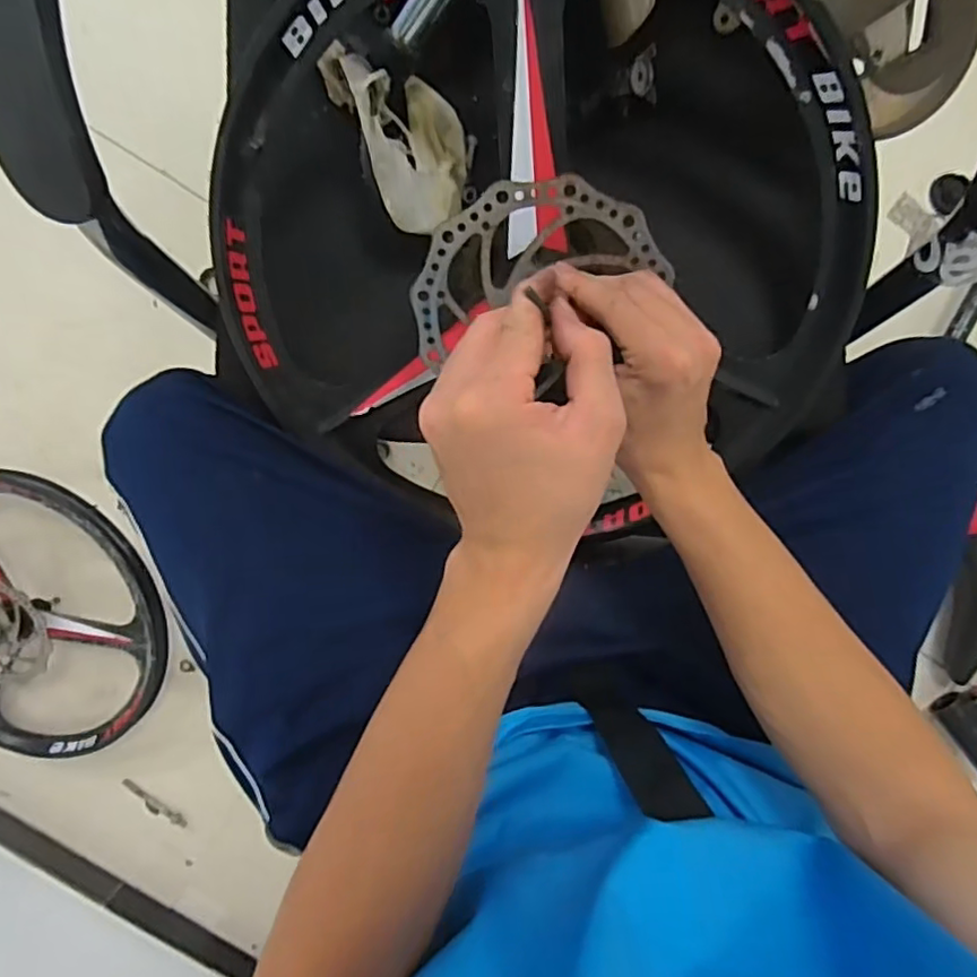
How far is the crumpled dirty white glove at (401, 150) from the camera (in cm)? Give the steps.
Edge pixels: (336, 41), (433, 234)
Actual size: about 14.4 cm
Size in the image = sqrt((433 - 336)^2 + (234 - 41)^2) = 216 px
Focal length: about 670 px
Distance from the camera = focal length * actual size / size in the image = 670 * 14.4 / 216 = 44.7 cm
